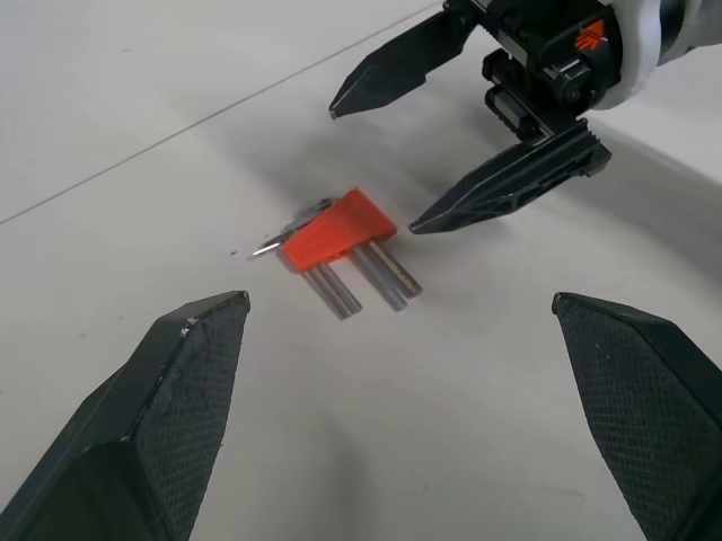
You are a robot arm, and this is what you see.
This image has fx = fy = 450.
how far away is the hex key holder at (336, 231) from the camera in this shot Close to 210 mm.
how far away is the spot at (697, 32) from the camera in this shot Close to 180 mm.
how far away is the spot at (346, 335) from the camera in this shot Close to 184 mm.
how far away is the spot at (587, 326) from the camera in this shot Close to 90 mm.
how far away is the spot at (296, 253) from the camera in this shot Close to 203 mm.
